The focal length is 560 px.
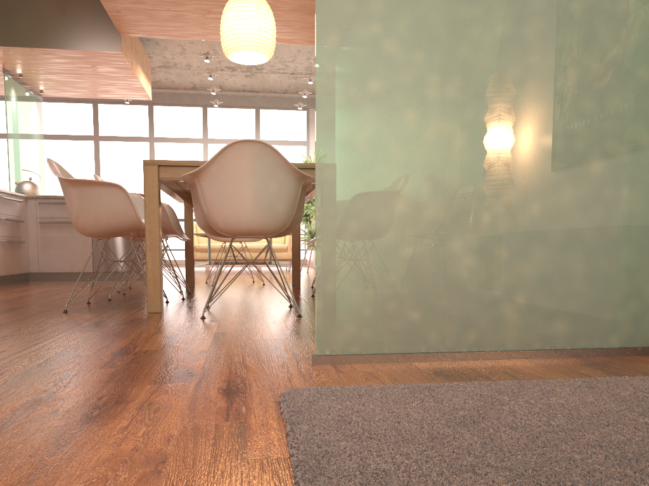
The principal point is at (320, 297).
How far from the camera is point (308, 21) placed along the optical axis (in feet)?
19.8

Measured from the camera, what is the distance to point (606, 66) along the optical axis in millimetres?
1718

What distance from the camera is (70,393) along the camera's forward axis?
134 centimetres

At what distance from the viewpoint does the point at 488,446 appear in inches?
36.3

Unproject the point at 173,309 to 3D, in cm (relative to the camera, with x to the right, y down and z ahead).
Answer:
(-84, 7, 320)

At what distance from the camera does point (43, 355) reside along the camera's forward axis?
1.81 metres

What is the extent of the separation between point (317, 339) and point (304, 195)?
1.64 m

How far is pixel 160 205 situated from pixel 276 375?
179 centimetres

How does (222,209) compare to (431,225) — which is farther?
(222,209)

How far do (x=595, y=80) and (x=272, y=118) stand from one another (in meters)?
9.95

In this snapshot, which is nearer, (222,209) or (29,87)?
(222,209)

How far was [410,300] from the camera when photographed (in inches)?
66.9

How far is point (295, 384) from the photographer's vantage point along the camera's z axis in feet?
4.70

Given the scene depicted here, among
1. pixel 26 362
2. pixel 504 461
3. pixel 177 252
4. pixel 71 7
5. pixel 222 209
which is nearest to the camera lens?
pixel 504 461

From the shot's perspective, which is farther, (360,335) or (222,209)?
(222,209)

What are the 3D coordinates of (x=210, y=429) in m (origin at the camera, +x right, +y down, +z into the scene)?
(-0.21, 0.25, 1.08)

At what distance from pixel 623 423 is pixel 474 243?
0.78 meters

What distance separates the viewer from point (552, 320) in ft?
5.80

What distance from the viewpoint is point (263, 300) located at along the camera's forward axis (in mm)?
3752

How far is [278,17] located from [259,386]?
5553 millimetres

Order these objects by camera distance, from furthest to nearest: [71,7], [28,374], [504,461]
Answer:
[71,7] > [28,374] > [504,461]

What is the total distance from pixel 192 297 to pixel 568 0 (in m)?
2.94

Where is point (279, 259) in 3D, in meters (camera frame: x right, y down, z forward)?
(-0.70, -0.64, 9.48)
